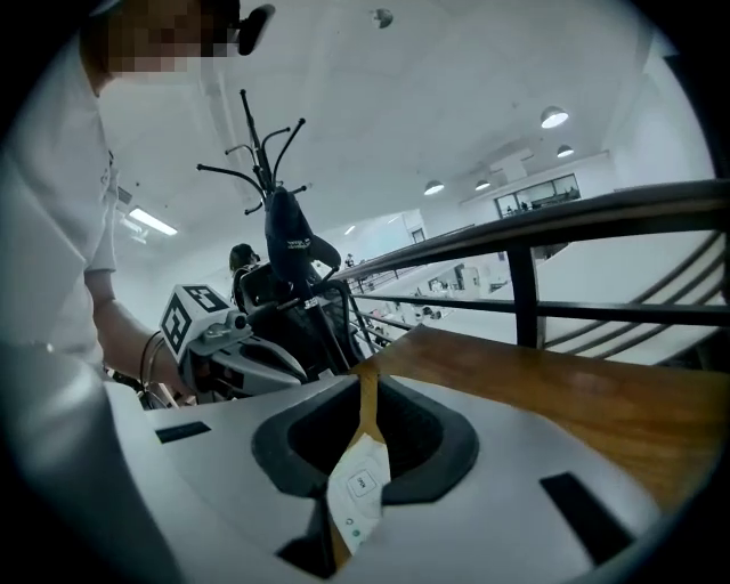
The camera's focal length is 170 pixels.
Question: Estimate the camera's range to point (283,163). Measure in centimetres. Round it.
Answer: About 274 cm from the camera.

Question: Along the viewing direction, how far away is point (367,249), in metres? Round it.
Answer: Point (367,249) sits about 5.18 m away.

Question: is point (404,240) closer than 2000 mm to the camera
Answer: no

